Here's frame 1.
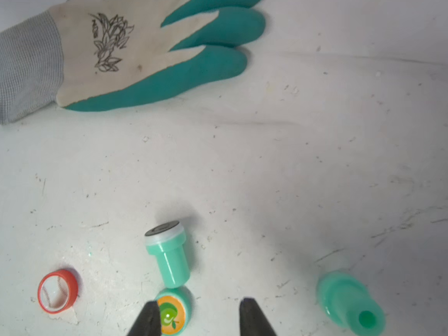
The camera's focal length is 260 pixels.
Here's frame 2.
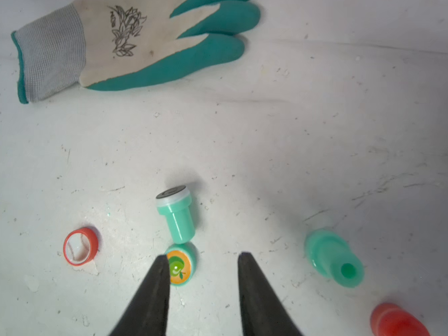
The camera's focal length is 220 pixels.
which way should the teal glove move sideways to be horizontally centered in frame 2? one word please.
right

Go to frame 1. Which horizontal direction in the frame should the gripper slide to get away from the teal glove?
right

